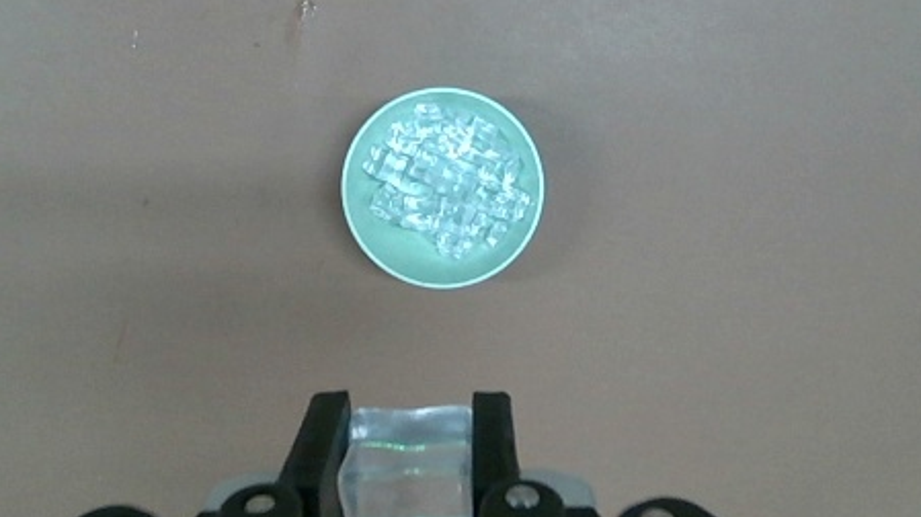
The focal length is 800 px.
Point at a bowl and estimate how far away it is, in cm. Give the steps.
Pixel: (355, 206)
Endpoints: (341, 188), (544, 188)
Span in pixels = 544 − 341 = 203 px
Physical span ≈ 13.9 cm
Distance from the camera = focal length × physical span / span in pixels = 800 × 13.9 / 203 = 54.8 cm
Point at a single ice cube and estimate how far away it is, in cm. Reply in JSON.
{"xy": [409, 485], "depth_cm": 14.2}
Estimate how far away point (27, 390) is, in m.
0.593
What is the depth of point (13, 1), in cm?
56.9
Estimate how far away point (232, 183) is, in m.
0.580
